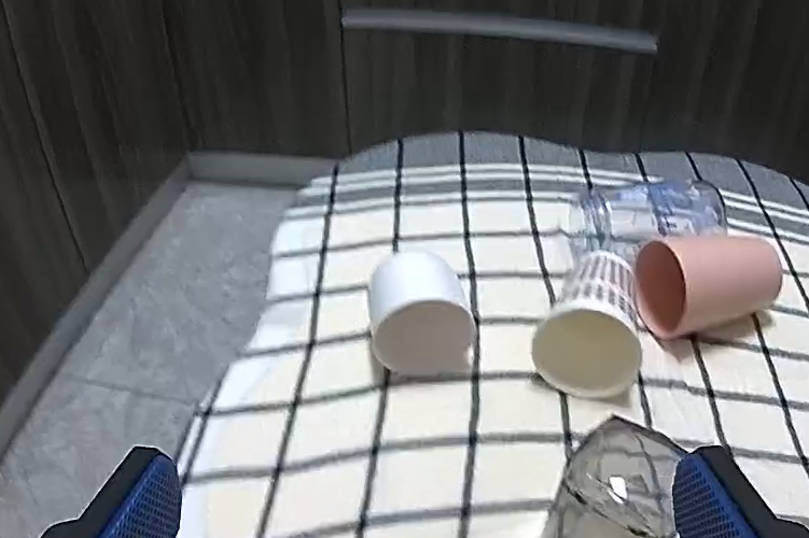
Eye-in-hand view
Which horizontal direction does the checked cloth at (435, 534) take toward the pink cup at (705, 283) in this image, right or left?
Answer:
right
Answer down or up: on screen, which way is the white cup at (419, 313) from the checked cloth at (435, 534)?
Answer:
up
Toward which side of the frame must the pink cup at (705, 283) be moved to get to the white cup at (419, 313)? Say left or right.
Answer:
left
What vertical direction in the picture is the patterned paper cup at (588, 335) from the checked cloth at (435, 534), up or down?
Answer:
up
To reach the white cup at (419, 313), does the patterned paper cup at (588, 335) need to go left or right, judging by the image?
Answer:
left
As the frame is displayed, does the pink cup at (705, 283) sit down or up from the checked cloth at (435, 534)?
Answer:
up
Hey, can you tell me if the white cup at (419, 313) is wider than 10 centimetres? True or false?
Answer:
false
